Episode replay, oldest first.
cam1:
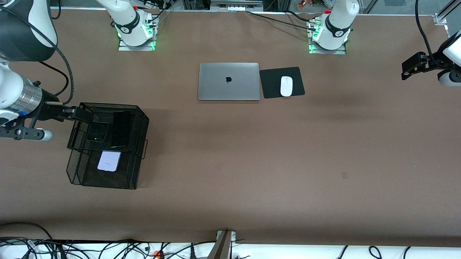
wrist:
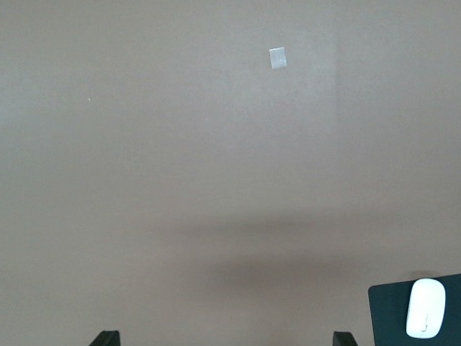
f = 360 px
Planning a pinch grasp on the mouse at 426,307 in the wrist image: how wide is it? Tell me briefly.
About 6.4 centimetres.
